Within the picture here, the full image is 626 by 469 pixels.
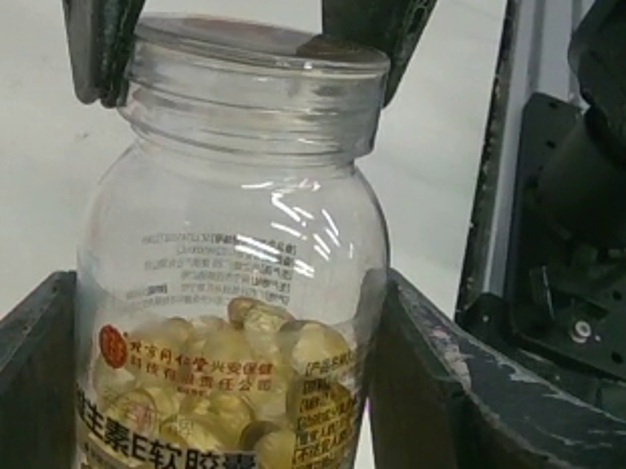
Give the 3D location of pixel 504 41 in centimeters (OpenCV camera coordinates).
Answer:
(13.9, -14.2, 58.1)

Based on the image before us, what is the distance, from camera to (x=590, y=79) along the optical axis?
0.372 meters

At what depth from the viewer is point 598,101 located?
36.9 cm

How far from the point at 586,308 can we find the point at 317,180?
1.075 ft

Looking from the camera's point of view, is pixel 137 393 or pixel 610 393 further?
pixel 610 393

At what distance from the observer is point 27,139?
1.248ft

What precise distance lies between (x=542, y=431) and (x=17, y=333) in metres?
0.069

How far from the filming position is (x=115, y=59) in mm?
106

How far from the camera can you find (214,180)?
0.350 feet

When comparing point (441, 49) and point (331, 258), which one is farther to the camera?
point (441, 49)

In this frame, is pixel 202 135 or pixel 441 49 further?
pixel 441 49

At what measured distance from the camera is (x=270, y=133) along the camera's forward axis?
0.340 ft

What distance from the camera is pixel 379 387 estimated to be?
0.132 meters

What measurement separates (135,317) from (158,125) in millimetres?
28

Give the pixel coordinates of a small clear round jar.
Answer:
(226, 371)

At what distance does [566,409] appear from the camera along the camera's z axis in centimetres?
8.7

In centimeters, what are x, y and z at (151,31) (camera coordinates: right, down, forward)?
(-2.2, -2.8, 10.7)

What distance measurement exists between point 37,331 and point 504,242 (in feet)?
1.145
